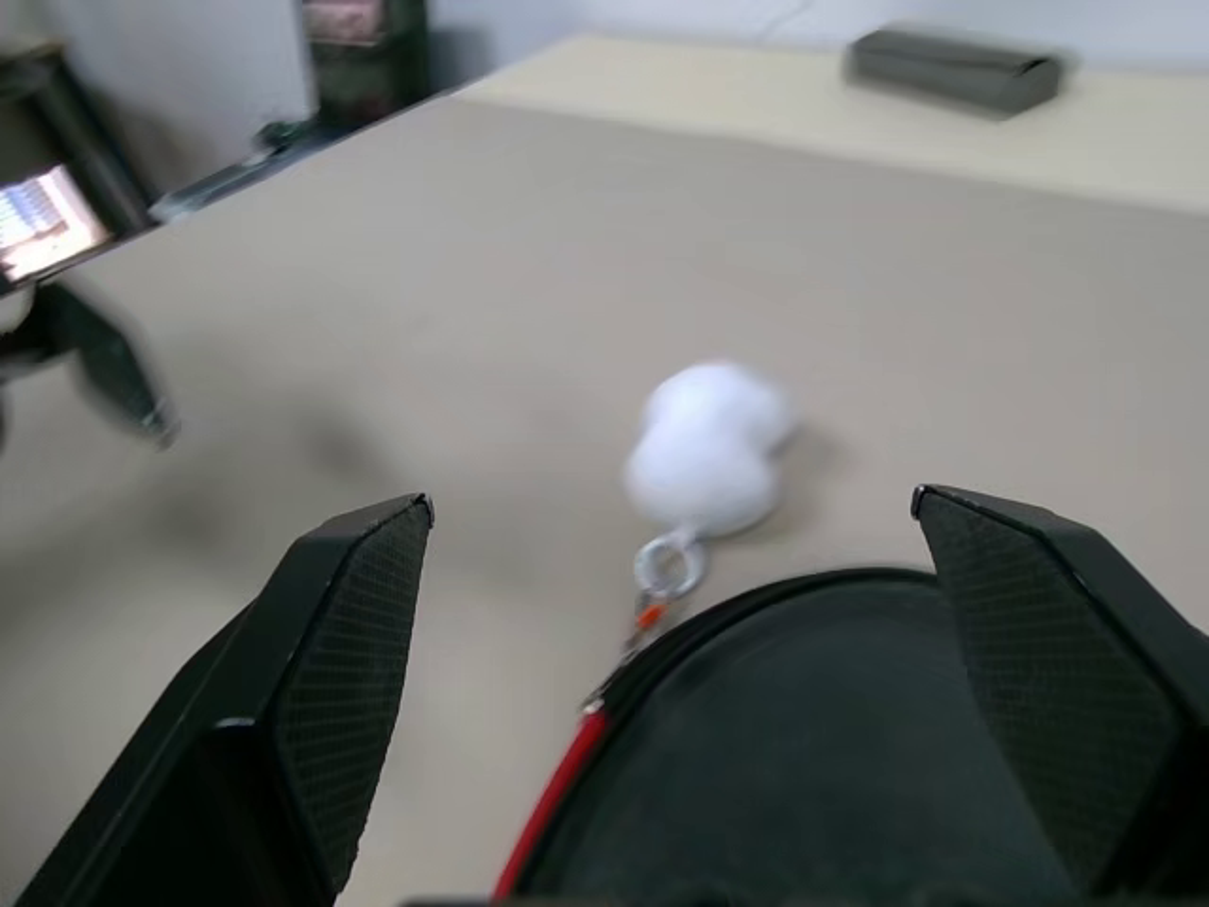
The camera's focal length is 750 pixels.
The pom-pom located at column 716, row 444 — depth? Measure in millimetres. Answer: I'd estimate 290 mm.
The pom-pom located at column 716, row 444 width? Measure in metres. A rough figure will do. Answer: Approximately 0.06 m.
